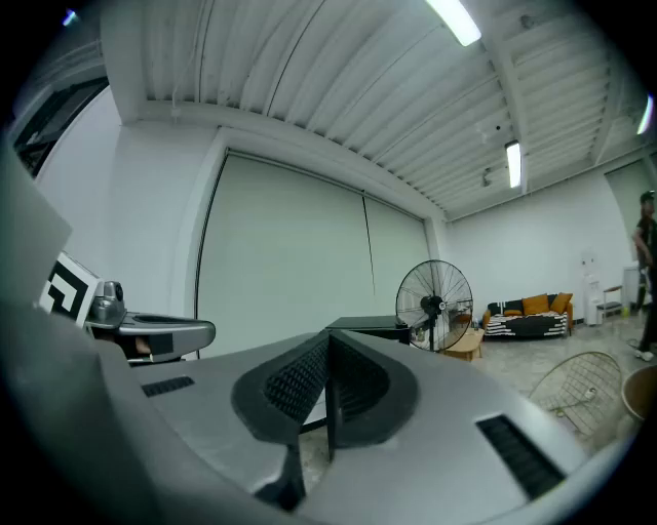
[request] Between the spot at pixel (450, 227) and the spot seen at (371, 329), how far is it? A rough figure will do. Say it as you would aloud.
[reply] Three hundred ninety-nine centimetres.
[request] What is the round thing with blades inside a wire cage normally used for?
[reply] Moving air to cool a room
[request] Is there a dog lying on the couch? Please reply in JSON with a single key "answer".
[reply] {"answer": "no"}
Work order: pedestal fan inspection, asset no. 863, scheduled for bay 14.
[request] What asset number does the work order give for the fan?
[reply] Asset no. 863
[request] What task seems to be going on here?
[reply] No clear task is under way; the gripper appears empty and is just facing the room.
